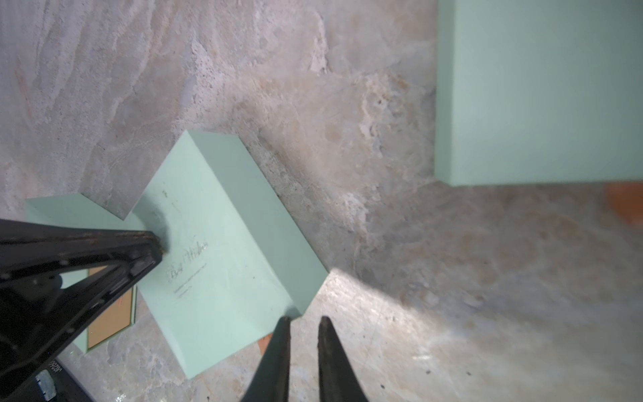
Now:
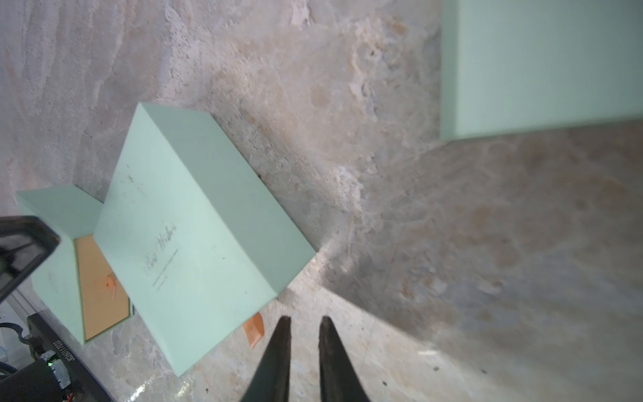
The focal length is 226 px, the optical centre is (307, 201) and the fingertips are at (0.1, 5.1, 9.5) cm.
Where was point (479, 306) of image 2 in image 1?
[465, 316]
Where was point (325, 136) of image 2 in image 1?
[336, 166]
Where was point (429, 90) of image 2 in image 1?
[426, 136]
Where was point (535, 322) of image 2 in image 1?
[510, 331]
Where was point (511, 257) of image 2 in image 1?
[491, 276]
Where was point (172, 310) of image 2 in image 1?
[189, 318]
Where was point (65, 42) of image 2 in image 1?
[85, 60]
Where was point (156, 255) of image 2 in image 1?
[182, 265]
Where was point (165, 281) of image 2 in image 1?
[188, 290]
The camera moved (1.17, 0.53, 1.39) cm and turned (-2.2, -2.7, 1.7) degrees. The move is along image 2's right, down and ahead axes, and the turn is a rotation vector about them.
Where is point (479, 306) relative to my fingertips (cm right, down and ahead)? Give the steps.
In image 1: (465, 316)
Lens distortion: small
Corrected for the turn = (465, 316) rotated by (2.2, 2.7, -1.7) degrees = (482, 304)
Disparity in x = 482 − 479 = 3 px, too small to triangulate
Estimated depth ≈ 8.5 cm
Right of the camera ≈ 6.5 cm
Down from the camera ≈ 3.7 cm
Offset = (right, down, depth) − fingertips = (6.5, 3.7, 8.5) − (0.1, 5.1, 9.5) = (6.4, -1.4, -1.0) cm
Is that point where the fingertips would close? no
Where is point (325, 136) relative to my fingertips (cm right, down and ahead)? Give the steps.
In image 1: (336, 166)
Lens distortion: small
Corrected for the turn = (336, 166) rotated by (2.2, 2.7, -1.7) degrees = (346, 156)
Disparity in x = 346 − 325 = 21 px
Pixels from centre = 346 − 307 = 39 px
Depth = (focal length × move right − pixels from centre × move ahead) ÷ disparity = (226 × 1.17 − 39 × 1.39) ÷ 21 = (264.42 − 54.21) ÷ 21 = 210.21 ÷ 21 = 10.0 cm
Right of the camera ≈ 0.8 cm
Down from the camera ≈ -2.7 cm
Offset = (right, down, depth) − fingertips = (0.8, -2.7, 10.0) − (0.1, 5.1, 9.5) = (0.7, -7.8, 0.5) cm
Is that point where the fingertips would close? no
